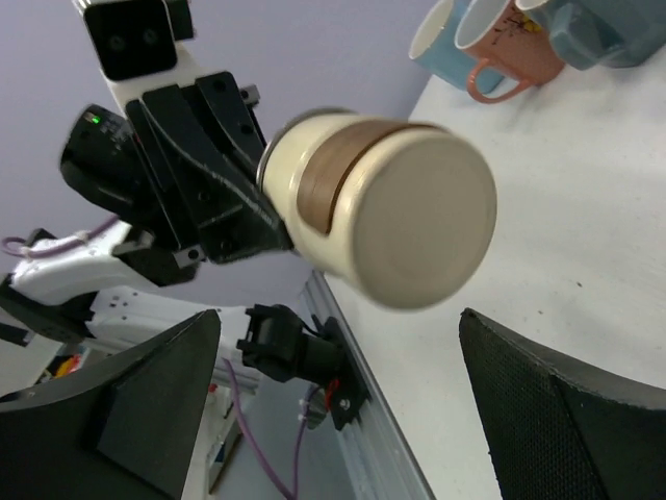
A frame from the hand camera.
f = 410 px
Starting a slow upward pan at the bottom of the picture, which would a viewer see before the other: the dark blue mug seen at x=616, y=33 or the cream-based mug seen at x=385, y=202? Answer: the cream-based mug
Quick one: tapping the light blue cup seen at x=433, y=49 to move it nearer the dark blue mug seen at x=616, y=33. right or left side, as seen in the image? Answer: left
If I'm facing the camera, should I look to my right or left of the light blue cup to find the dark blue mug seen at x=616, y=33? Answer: left
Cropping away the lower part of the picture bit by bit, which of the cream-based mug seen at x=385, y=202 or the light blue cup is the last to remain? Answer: the light blue cup
